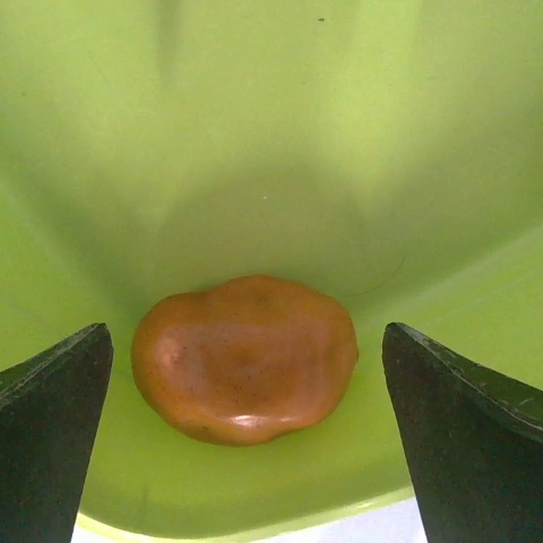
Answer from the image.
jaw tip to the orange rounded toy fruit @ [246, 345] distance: 3 centimeters.
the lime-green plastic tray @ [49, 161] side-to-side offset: Left 8 centimeters.
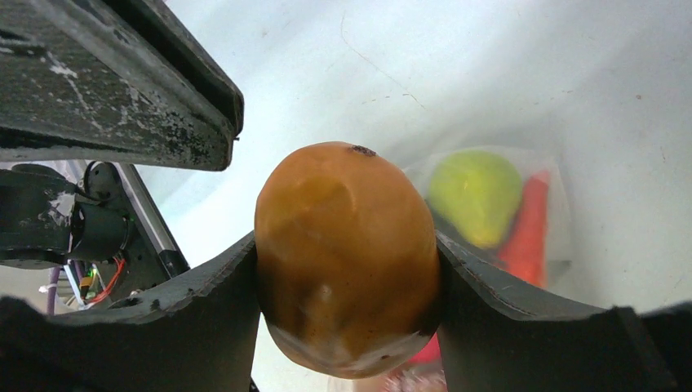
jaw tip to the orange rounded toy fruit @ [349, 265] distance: 5 centimeters.
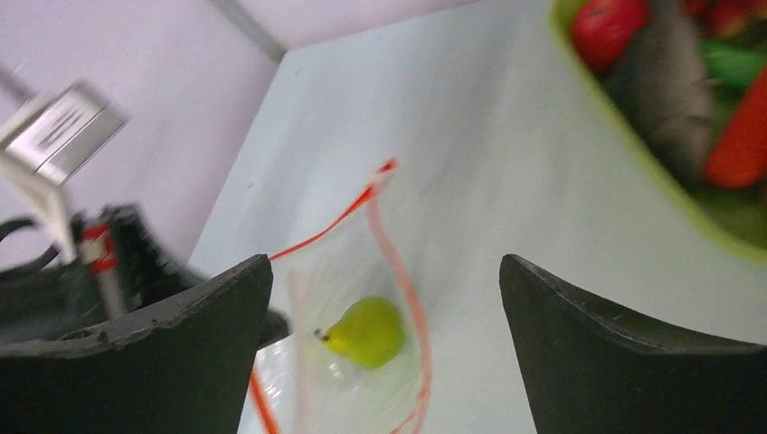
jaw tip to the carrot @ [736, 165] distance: 31 centimeters.
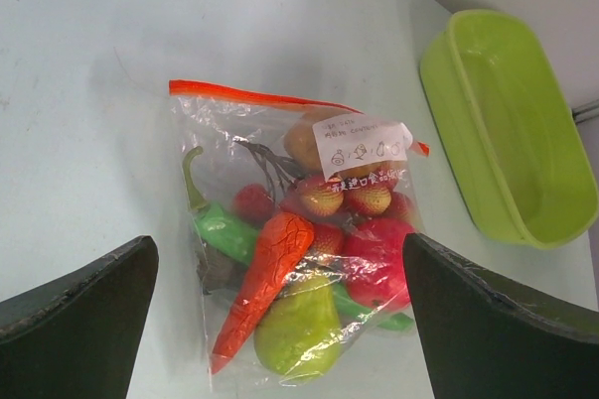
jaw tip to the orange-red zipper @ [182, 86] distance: 23 centimeters.
